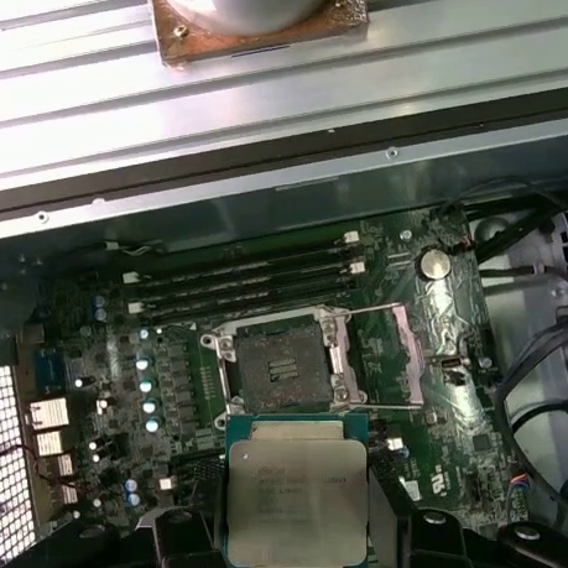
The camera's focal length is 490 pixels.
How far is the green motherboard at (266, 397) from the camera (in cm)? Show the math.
True size ≈ 28.1 cm
Endpoints: (79, 423), (493, 367)
Size in the image = √((493 - 79)² + (423 - 367)²) = 418 px
Depth = focal length · true size / size in the image = 490 · 28.1 / 418 = 32.9 cm
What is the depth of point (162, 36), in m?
0.359
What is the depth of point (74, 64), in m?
0.370
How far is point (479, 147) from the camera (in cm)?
18.7
